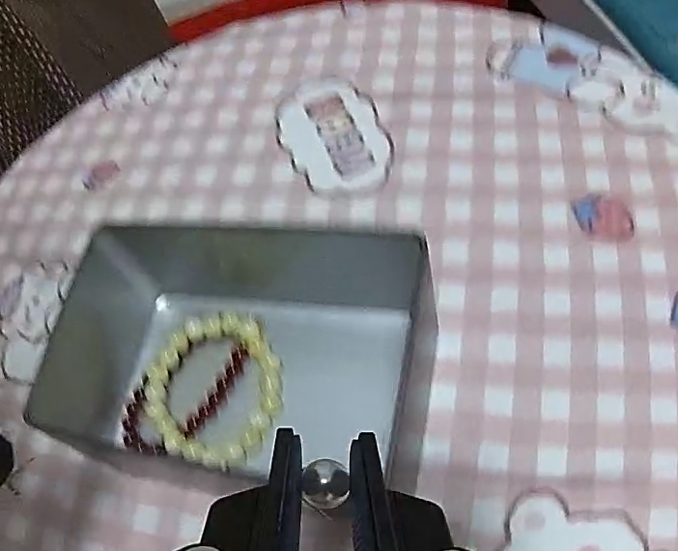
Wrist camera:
Prompt: For this image, is the camera closer to the pink checked desk at pixel column 565, row 368 or not, when compared with the grey rectangular metal tin at pixel column 425, row 301?
[A] Yes
[B] No
Response: [B]

Prompt: I'd like to know the distance between the surface at column 437, row 416 and the pink checked desk at pixel column 565, row 368.
[A] 31 millimetres
[B] 109 millimetres
[C] 59 millimetres
[D] 203 millimetres
Response: [C]

Prompt: Tell me the distance from the viewpoint to the surface at column 479, row 103.
[A] 325 millimetres
[B] 1406 millimetres
[C] 676 millimetres
[D] 2922 millimetres
Response: [A]

